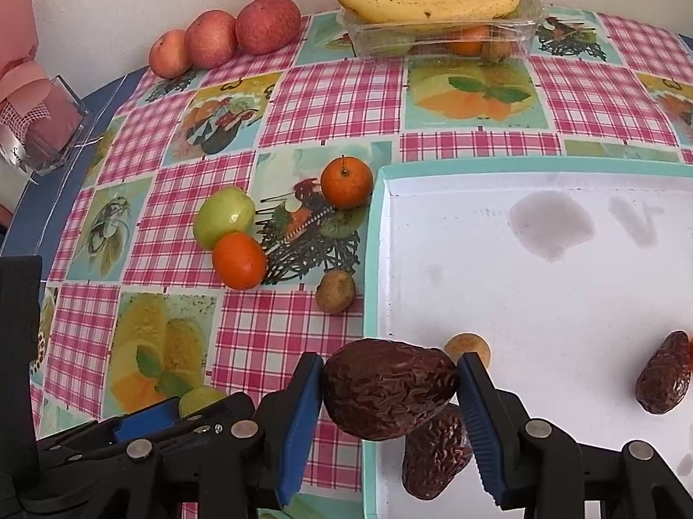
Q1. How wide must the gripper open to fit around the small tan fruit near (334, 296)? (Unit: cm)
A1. 2.2 centimeters.

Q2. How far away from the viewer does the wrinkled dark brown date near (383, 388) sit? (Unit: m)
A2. 0.105 meters.

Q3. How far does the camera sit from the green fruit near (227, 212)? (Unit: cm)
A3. 23.0 centimeters.

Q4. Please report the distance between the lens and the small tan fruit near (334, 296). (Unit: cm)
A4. 20.9 centimeters.

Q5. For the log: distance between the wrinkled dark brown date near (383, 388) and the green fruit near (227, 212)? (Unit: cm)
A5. 18.3 centimeters.

